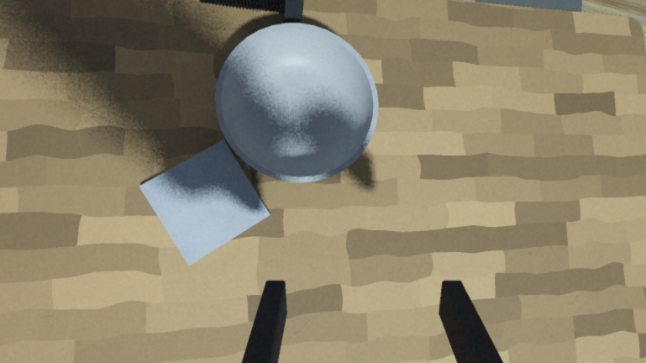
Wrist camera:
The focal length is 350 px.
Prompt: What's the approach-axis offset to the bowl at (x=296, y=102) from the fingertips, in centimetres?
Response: 9.5 cm along the approach axis.

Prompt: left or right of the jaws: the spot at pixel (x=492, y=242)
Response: Easy: right.

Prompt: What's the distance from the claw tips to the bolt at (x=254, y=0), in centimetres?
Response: 17.0 cm.

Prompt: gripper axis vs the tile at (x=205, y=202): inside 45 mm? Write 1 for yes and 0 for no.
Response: 0

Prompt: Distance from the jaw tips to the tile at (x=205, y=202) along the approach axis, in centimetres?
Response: Roughly 6.2 cm ahead of the tips.

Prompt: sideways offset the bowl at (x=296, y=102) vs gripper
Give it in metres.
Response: My estimate is 0.035 m to the left.

